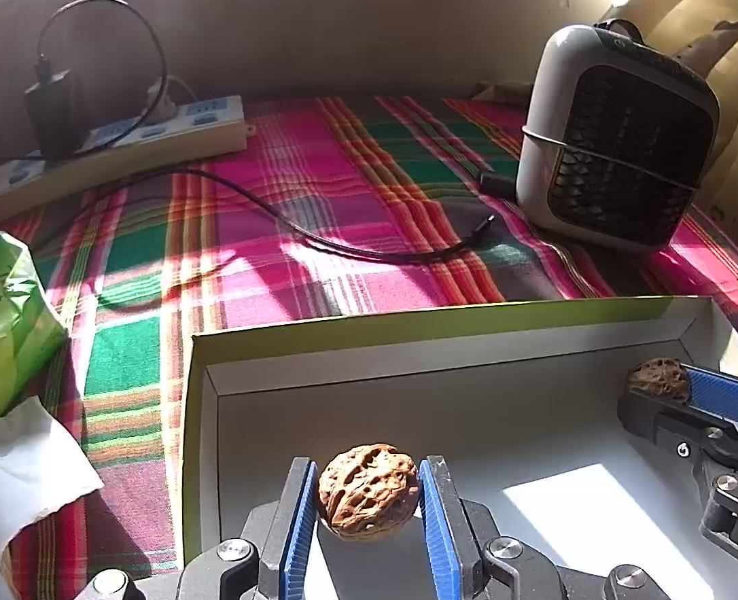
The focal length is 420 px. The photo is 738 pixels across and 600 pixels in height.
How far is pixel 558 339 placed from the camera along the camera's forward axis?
162 mm

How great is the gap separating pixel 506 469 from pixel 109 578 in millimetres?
127

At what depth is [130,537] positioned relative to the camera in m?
0.106

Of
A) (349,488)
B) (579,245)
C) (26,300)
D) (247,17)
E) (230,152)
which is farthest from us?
(247,17)

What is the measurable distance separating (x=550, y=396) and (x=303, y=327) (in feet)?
0.337

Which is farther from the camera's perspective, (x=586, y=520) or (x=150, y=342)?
(x=150, y=342)

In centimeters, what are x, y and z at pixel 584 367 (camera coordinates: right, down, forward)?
(9.6, 2.8, 16.8)

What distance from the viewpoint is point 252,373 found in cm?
13.9

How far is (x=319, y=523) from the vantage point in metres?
0.116

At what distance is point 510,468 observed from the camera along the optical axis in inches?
5.28

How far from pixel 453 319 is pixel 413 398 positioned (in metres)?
0.034

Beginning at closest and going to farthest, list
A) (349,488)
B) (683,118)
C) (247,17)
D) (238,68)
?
(349,488) < (683,118) < (247,17) < (238,68)

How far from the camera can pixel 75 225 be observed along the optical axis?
9.01 inches

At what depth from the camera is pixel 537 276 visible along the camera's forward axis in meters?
0.212

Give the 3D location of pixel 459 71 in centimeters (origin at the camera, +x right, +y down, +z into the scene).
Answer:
(11.1, -29.4, 46.6)

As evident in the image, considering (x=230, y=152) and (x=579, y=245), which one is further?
(x=230, y=152)

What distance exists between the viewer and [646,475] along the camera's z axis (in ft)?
0.434

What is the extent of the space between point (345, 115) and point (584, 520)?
0.361m

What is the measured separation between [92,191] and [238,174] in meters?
0.118

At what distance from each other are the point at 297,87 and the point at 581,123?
340 millimetres

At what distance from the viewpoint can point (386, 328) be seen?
0.138m

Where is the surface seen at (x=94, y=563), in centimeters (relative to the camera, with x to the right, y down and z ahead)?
(-9.3, 8.4, 9.7)

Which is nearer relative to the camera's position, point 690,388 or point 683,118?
point 690,388
